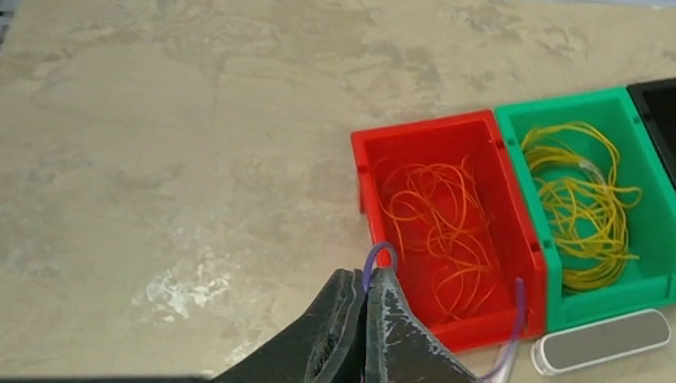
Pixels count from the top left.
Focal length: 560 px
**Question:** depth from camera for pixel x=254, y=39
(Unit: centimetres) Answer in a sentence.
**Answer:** The camera is separated from pixel x=254, y=39 by 59.1 cm.

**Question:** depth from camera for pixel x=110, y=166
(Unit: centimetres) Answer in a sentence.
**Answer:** The camera is separated from pixel x=110, y=166 by 53.6 cm.

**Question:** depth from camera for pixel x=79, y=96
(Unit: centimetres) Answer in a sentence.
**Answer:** The camera is separated from pixel x=79, y=96 by 57.0 cm.

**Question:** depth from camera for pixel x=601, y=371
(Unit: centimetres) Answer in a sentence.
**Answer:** The camera is separated from pixel x=601, y=371 by 43.4 cm.

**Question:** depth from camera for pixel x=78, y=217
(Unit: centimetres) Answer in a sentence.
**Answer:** The camera is separated from pixel x=78, y=217 by 51.6 cm.

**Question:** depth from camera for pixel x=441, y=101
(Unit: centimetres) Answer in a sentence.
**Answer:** The camera is separated from pixel x=441, y=101 by 55.0 cm.

